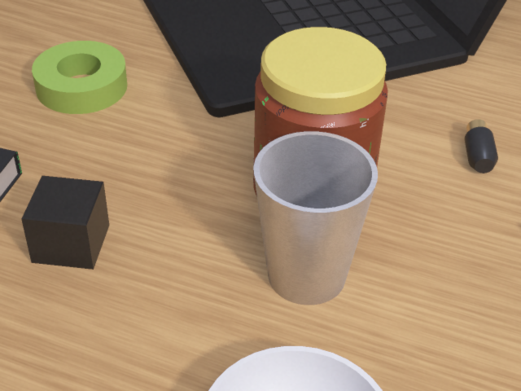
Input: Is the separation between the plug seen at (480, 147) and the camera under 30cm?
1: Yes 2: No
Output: 2
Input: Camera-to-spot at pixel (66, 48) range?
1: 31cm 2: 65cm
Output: 2
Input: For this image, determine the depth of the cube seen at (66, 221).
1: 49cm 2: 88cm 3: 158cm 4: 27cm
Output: 1
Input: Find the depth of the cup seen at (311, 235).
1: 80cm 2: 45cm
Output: 2
